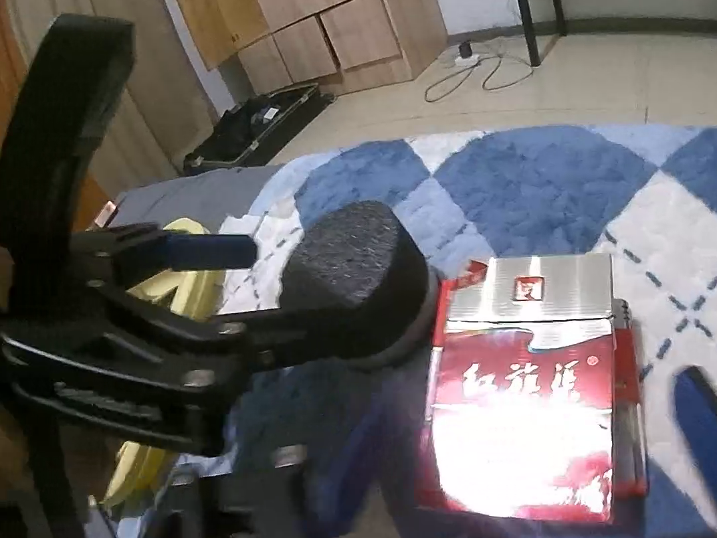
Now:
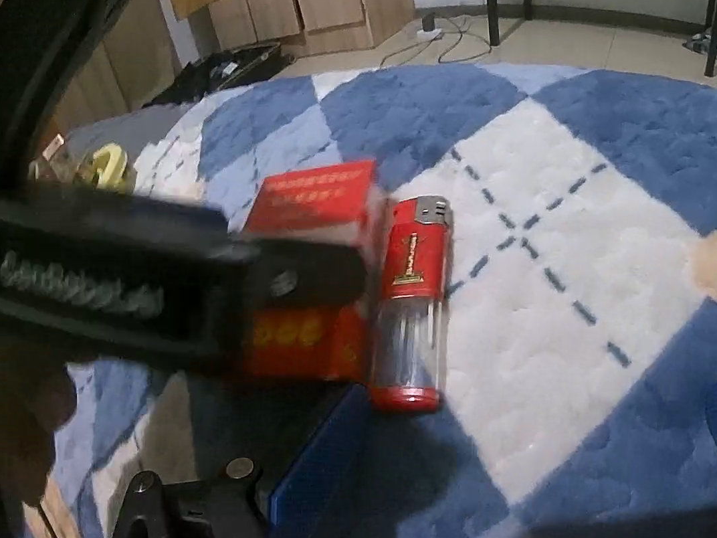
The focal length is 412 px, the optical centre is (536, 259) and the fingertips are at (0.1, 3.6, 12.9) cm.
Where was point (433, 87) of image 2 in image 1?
[559, 161]
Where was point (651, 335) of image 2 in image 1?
out of view
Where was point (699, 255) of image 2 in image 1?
out of view
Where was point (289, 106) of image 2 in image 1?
[397, 179]
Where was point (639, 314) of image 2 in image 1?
out of view
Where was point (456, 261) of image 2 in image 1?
[643, 343]
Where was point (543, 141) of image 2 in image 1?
[685, 219]
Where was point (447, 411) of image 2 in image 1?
[665, 474]
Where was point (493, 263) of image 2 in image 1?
[676, 345]
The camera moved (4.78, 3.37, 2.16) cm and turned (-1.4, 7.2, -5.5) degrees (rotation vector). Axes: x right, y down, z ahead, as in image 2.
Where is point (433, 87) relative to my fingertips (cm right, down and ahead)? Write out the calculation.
Match in image 1: (559, 161)
Lens distortion: too large to triangulate
Depth ≈ 21.7 cm
Right of the camera ≈ -6.0 cm
Down from the camera ≈ -9.8 cm
From the fingertips = (right, down, depth) - fingertips = (-6.0, -9.8, 21.7) - (0.1, 3.6, 12.9) = (-6.1, -13.4, 8.8) cm
Between the fingers? no
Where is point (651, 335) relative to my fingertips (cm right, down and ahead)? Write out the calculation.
Match in image 1: out of view, so can't triangulate
Depth ≈ 11.8 cm
Right of the camera ≈ 3.4 cm
Down from the camera ≈ 2.3 cm
From the fingertips = (right, down, depth) - fingertips = (3.4, 2.3, 11.8) - (0.1, 3.6, 12.9) = (3.3, -1.3, -1.1) cm
Between the fingers? maybe
